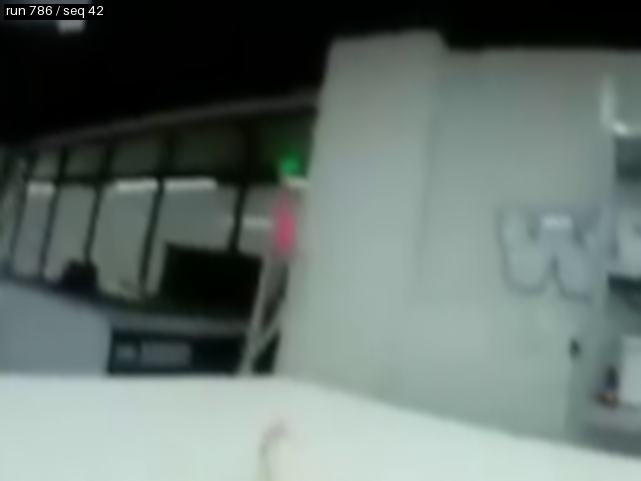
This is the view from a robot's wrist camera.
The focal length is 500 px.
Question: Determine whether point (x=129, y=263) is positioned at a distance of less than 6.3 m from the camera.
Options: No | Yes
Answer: Yes

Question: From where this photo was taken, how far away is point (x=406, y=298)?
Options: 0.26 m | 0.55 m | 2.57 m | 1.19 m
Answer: 2.57 m

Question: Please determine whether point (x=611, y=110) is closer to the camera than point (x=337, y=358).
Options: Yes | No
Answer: Yes

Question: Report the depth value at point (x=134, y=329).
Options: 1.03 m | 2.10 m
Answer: 2.10 m

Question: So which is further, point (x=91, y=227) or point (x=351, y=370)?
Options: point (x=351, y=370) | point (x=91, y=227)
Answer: point (x=91, y=227)

